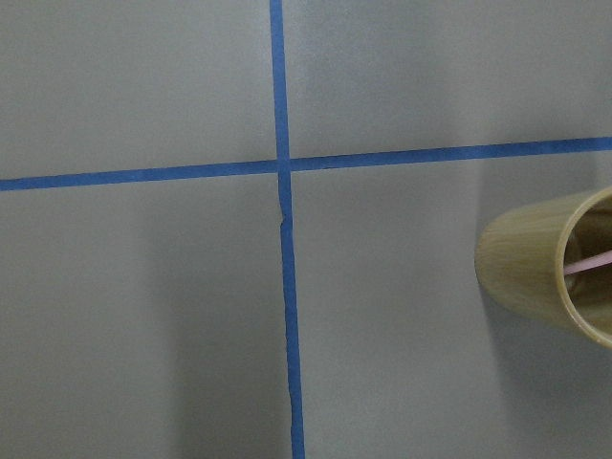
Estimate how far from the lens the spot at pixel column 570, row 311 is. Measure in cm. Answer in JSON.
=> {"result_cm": 21.4}
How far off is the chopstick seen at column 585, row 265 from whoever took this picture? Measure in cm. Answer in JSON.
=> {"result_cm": 25.8}
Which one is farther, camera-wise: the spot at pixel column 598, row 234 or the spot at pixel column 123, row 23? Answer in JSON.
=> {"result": "spot at pixel column 123, row 23"}
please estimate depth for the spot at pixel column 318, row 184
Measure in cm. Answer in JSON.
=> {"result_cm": 34.9}
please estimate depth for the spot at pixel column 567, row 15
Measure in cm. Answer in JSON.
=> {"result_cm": 33.6}
